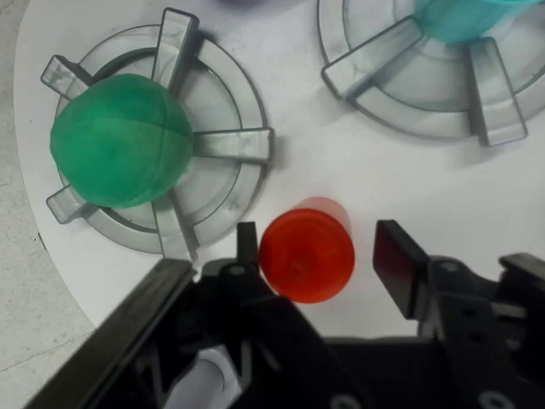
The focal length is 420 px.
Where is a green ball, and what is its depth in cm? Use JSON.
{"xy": [122, 137], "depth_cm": 17.2}
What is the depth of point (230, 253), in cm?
25.1
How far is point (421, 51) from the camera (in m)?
0.20
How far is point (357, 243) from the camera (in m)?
0.23
